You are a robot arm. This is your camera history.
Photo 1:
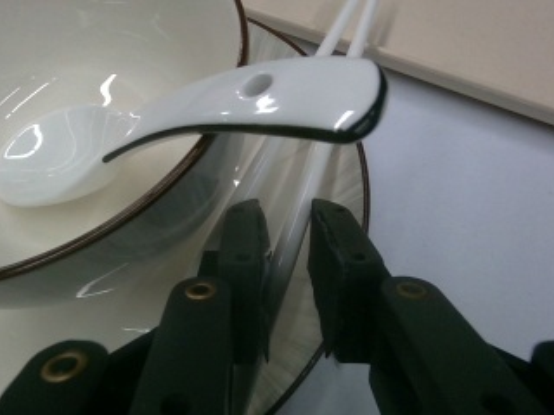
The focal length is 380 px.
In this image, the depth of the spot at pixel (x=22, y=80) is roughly 12.5 centimetres.
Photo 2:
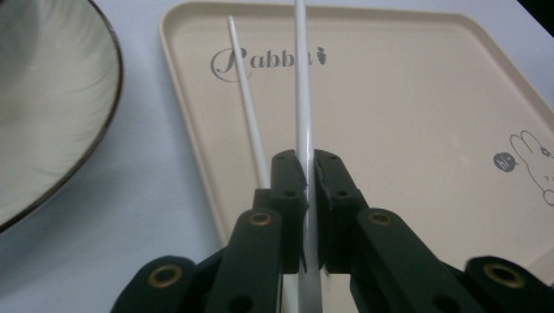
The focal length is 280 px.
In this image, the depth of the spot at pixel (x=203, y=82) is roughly 18.6 centimetres.
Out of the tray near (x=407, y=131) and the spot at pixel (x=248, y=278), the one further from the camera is the tray near (x=407, y=131).
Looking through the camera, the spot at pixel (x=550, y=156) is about 28.1 centimetres away.
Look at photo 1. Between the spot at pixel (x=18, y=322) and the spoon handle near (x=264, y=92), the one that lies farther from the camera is the spot at pixel (x=18, y=322).
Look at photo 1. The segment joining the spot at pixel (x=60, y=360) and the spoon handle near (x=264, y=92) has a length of 5.4 centimetres.
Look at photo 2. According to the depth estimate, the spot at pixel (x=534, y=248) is 21.7 centimetres from the camera.
